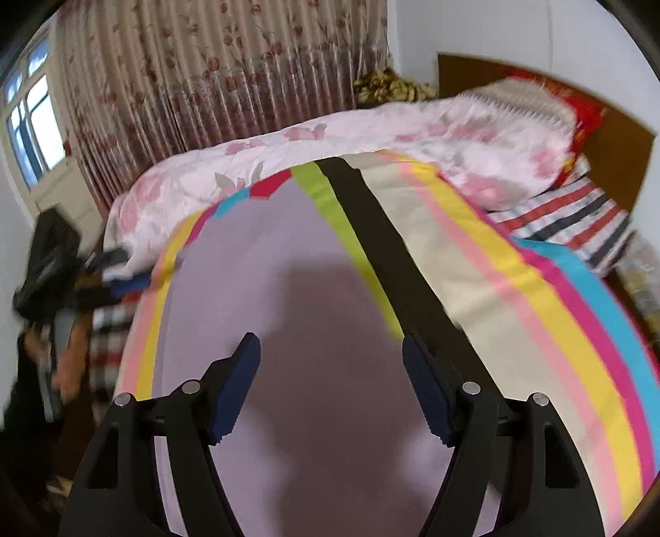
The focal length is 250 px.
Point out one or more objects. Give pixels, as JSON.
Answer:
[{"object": "checked sheet", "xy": [569, 215]}, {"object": "pink floral quilt", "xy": [371, 136]}, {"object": "wooden headboard", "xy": [619, 132]}]

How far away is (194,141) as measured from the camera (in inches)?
56.33

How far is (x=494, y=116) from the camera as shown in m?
0.735

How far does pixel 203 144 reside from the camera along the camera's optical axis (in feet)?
4.840

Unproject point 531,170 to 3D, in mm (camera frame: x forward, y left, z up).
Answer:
(558, -607, 317)

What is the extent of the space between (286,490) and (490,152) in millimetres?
888

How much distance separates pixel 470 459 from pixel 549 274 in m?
0.258

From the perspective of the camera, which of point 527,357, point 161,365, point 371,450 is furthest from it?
point 161,365

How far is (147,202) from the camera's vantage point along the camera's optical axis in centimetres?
57.7

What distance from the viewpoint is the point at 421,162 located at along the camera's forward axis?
0.343 m

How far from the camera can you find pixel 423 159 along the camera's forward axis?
53.8 centimetres

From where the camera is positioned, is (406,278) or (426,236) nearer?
(406,278)

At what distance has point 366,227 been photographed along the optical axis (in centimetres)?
25.4

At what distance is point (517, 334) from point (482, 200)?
48.2cm

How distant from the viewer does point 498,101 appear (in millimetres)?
726

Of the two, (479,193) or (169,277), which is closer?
(169,277)

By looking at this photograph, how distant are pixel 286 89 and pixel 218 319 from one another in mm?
1827

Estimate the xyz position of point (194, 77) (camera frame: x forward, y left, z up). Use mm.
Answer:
(1123, 907, 1290)
